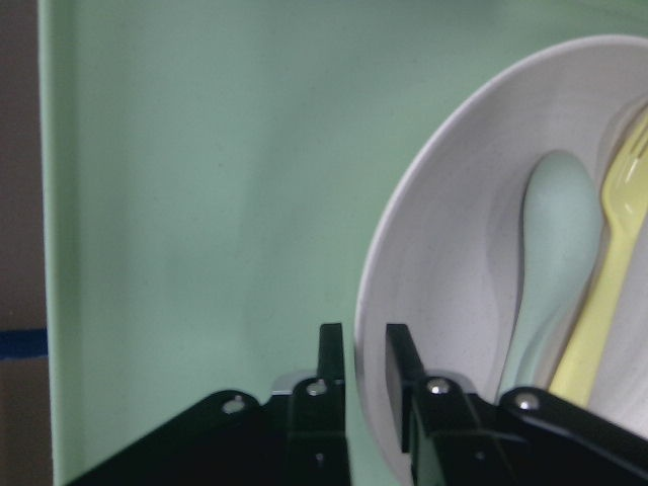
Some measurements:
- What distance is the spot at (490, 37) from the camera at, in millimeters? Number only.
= 175
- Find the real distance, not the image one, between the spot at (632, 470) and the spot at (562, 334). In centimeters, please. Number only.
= 12.5
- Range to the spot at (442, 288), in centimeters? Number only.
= 17.8
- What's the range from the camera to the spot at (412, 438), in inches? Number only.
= 4.4
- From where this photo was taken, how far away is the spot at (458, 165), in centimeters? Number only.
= 16.8
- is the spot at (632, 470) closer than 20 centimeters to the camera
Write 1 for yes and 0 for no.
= 1
